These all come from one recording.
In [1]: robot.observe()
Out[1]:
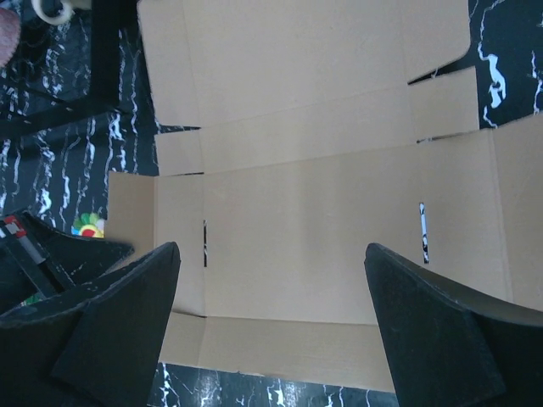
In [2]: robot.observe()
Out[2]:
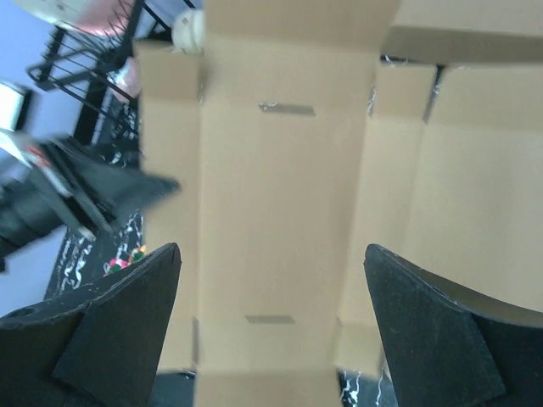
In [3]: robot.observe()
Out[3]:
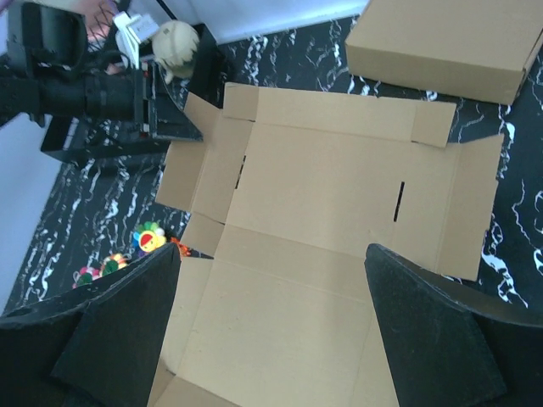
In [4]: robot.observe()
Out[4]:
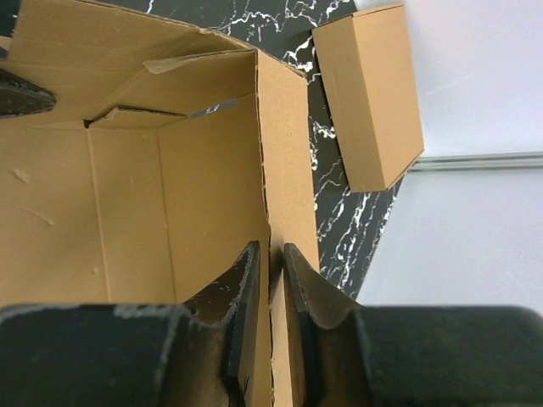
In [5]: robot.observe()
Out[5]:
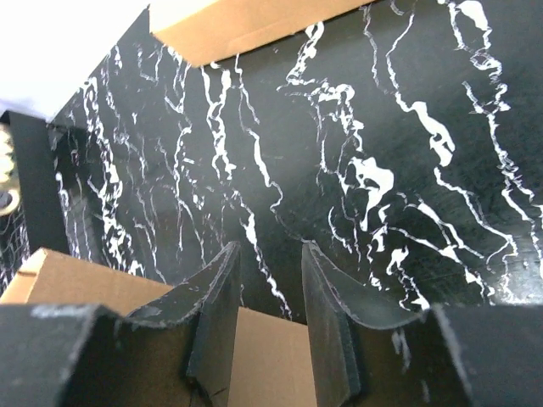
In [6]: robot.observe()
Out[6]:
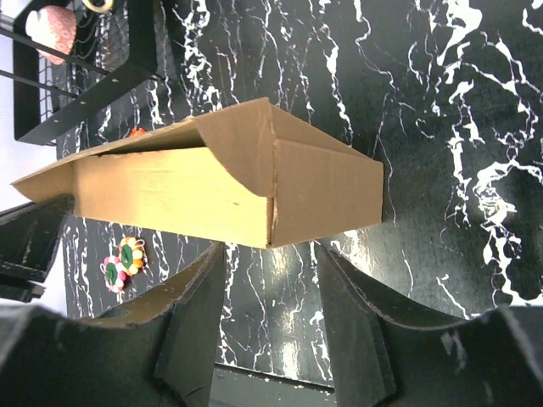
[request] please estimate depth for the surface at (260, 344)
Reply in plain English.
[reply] The distance from the camera to the surface at (260, 344) is 42.6 centimetres.
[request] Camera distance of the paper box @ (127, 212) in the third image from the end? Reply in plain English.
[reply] Along the camera's viewing axis, the paper box @ (127, 212) in the third image from the end is 29.1 centimetres out.
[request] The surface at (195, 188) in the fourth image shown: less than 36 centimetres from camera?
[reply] yep
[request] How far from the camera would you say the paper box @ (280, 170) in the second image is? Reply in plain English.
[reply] The distance from the camera to the paper box @ (280, 170) in the second image is 36.6 centimetres.
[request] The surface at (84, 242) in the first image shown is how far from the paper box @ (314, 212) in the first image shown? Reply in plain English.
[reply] The Euclidean distance from the paper box @ (314, 212) in the first image shown to the surface at (84, 242) in the first image shown measures 24.5 centimetres.
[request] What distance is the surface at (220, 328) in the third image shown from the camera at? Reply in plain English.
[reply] The photo places the surface at (220, 328) in the third image shown at a depth of 51.2 centimetres.
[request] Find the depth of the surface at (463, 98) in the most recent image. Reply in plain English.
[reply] The depth of the surface at (463, 98) in the most recent image is 28.7 centimetres.
